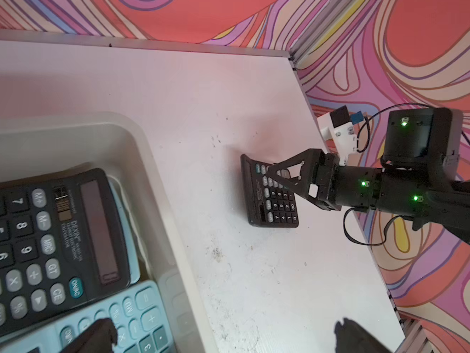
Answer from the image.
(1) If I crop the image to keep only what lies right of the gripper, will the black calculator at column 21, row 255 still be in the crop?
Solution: No
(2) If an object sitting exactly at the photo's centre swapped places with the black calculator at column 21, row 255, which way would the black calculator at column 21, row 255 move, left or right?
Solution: Right
